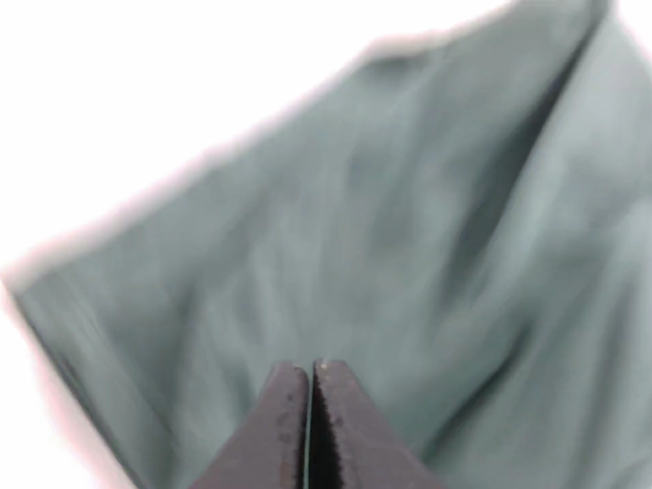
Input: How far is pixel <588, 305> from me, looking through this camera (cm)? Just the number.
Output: 31.3
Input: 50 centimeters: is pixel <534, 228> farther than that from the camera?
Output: no
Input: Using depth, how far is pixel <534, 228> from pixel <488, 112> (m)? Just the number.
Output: 0.080
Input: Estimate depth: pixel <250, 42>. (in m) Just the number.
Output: 0.380
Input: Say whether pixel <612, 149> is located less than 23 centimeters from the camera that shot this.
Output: no
